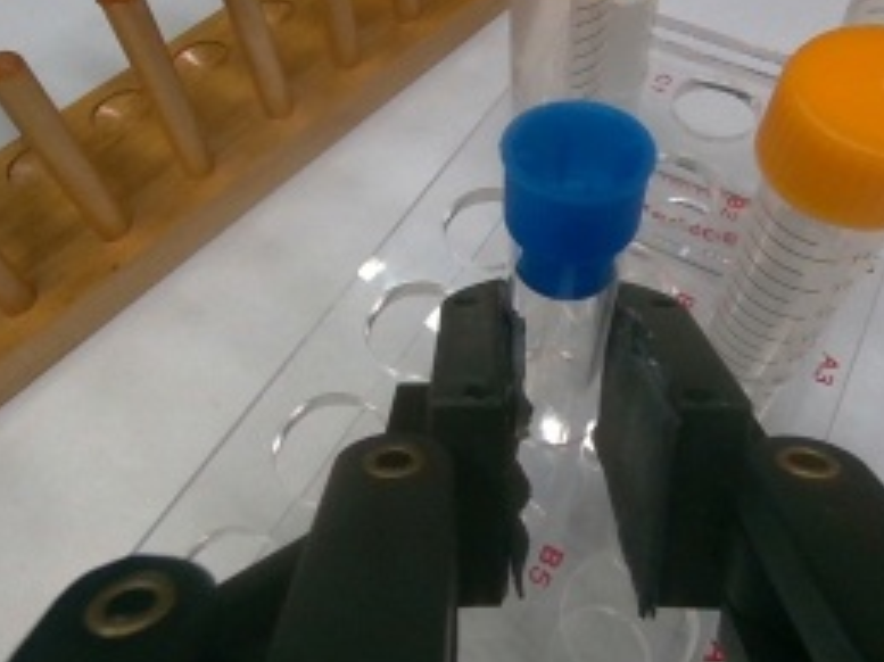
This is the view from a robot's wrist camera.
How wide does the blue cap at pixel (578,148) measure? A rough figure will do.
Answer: 1 cm
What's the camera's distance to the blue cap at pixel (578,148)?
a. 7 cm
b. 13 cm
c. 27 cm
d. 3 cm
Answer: a
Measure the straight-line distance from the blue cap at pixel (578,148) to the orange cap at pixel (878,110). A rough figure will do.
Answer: 3 cm
